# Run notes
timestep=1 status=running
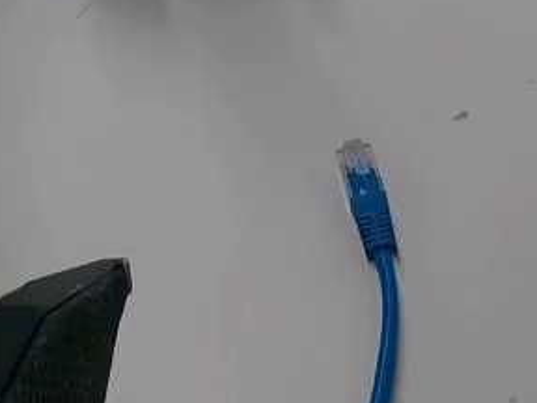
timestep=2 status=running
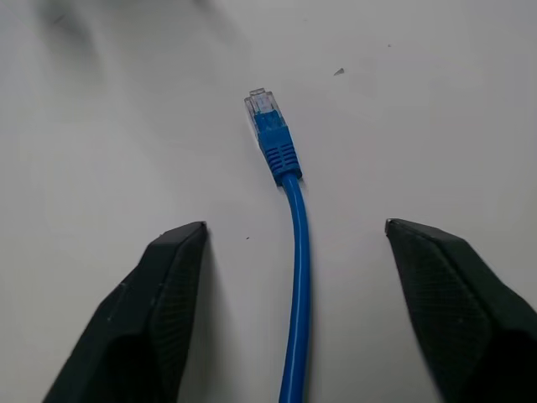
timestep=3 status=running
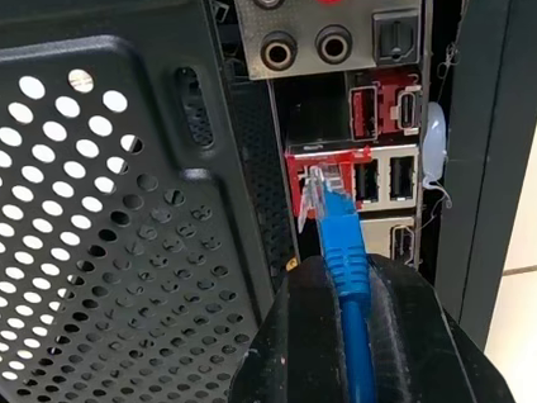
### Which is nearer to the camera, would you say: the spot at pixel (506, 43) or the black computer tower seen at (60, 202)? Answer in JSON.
{"estimate": "spot at pixel (506, 43)"}

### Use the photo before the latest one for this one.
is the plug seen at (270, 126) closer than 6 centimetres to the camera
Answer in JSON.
{"estimate": false}

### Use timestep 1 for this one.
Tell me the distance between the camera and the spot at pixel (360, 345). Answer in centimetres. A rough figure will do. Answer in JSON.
{"estimate_cm": 19}

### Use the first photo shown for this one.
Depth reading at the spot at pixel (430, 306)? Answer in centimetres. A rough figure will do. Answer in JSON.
{"estimate_cm": 20}

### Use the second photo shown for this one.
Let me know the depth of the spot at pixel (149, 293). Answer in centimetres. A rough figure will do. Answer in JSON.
{"estimate_cm": 6}

